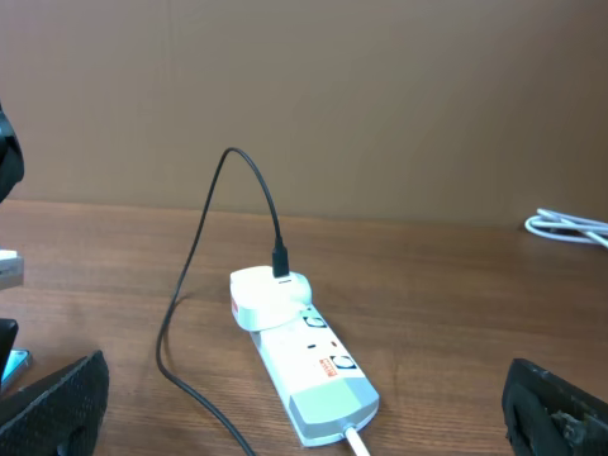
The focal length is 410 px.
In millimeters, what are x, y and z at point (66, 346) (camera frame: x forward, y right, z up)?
(364, -211, -105)

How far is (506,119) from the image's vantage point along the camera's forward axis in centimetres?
58.2

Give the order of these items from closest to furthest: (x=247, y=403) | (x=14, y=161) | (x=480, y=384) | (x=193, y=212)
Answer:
1. (x=14, y=161)
2. (x=247, y=403)
3. (x=480, y=384)
4. (x=193, y=212)

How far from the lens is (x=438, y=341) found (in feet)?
1.280

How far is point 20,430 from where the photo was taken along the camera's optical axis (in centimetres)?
6.7

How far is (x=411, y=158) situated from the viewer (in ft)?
2.007

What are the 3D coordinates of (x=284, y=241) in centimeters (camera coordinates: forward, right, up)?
(56.9, -2.7, -1.8)

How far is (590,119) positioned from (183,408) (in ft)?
2.088

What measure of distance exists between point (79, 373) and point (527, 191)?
0.675 metres

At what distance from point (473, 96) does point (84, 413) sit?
604 millimetres

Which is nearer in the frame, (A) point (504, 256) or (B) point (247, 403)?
(B) point (247, 403)

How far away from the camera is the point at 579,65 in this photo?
54.6 centimetres

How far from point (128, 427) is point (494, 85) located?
0.583m

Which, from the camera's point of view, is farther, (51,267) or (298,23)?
(298,23)

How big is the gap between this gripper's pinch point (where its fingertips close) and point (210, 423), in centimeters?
24.0

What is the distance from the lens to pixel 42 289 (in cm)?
44.1

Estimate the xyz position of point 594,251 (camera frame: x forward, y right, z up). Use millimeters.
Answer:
(580, 416, -33)

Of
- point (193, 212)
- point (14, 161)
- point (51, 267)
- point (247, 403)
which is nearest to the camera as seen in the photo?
point (14, 161)

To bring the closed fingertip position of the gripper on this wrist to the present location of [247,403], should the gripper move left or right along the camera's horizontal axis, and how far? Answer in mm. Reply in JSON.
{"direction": "left", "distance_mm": 44}

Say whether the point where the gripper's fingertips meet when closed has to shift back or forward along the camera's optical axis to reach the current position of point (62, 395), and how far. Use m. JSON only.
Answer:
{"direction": "back", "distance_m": 0.017}

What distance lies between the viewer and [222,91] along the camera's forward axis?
58.1 cm

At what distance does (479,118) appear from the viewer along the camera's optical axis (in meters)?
0.582

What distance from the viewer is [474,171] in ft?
2.023

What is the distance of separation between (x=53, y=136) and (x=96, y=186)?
95 millimetres

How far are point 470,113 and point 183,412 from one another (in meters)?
0.522

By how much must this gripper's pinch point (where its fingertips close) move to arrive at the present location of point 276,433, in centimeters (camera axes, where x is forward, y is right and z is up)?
(19.8, -2.0, -11.2)

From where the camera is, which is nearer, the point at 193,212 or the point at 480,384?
the point at 480,384
